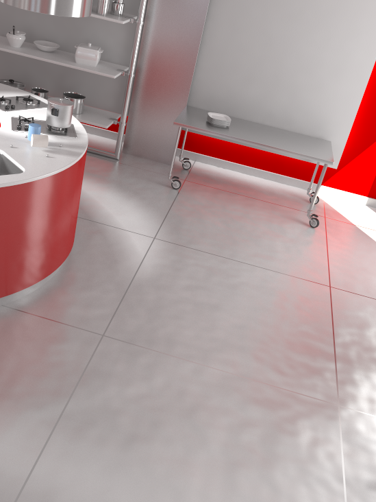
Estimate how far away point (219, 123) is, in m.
6.030
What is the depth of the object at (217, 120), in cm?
603.0
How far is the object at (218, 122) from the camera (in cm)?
603.5
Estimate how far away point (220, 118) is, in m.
6.015
